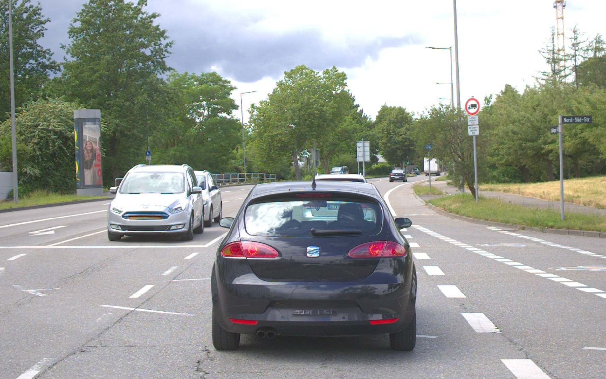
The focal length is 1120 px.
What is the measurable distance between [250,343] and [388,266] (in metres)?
1.21

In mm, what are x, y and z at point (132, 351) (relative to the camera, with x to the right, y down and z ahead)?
(-1486, 1406, 9807)

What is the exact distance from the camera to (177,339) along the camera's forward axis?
34.5ft

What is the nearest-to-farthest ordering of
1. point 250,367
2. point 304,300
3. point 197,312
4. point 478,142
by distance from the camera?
point 304,300
point 250,367
point 197,312
point 478,142

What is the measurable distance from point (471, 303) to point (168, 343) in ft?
14.9

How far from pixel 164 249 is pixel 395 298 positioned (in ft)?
47.6

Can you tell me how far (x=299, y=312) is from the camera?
8.57 m

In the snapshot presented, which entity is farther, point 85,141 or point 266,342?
point 85,141

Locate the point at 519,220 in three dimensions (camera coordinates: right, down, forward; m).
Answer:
(5.79, 0.83, 30.02)

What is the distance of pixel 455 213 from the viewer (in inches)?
1464

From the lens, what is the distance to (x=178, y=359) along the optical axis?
946 centimetres

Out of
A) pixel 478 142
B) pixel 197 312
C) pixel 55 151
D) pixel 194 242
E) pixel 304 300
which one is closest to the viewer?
pixel 304 300

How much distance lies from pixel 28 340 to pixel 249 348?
3.02 metres

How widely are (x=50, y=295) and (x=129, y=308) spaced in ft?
6.31

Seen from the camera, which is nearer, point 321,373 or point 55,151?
point 321,373

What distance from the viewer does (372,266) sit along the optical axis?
8670 mm

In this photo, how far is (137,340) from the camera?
10.5 m

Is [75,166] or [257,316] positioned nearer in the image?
[257,316]

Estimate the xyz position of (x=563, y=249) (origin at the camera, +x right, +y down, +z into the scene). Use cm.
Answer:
(521, 120, 2245)

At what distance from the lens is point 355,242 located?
8.65 meters

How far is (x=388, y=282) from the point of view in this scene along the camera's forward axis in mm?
8616

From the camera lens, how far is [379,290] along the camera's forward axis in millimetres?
8490

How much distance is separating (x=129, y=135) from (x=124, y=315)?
68.0m
